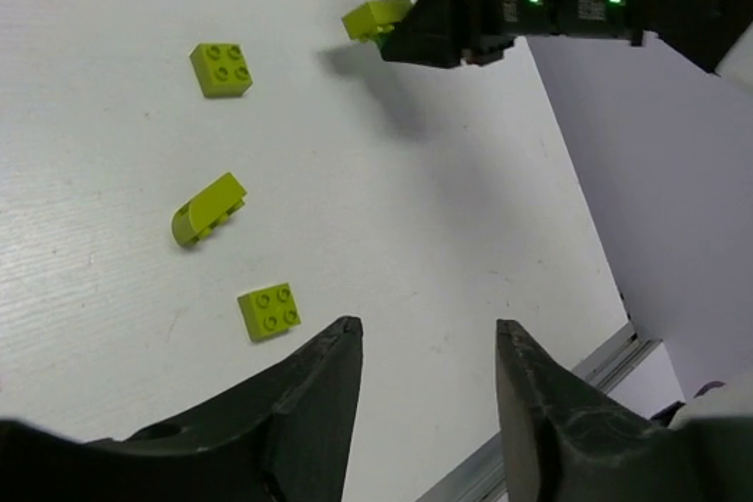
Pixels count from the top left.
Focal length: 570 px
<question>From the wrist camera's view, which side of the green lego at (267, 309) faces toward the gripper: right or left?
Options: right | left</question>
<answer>right</answer>
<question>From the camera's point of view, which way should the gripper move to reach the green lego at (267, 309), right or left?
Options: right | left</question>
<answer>left</answer>
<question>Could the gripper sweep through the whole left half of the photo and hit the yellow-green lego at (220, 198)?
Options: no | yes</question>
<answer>yes</answer>
